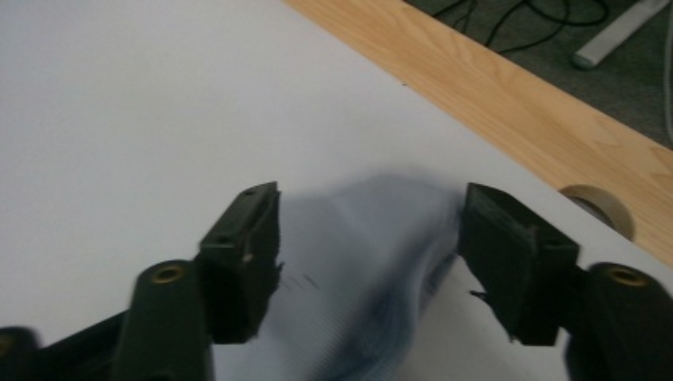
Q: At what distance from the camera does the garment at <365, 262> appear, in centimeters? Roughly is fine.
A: ~19 cm.
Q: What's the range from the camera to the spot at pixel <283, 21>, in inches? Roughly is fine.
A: ~12 in.
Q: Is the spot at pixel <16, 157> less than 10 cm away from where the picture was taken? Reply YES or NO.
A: NO.
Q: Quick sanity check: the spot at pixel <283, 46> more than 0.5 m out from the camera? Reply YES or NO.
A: NO.
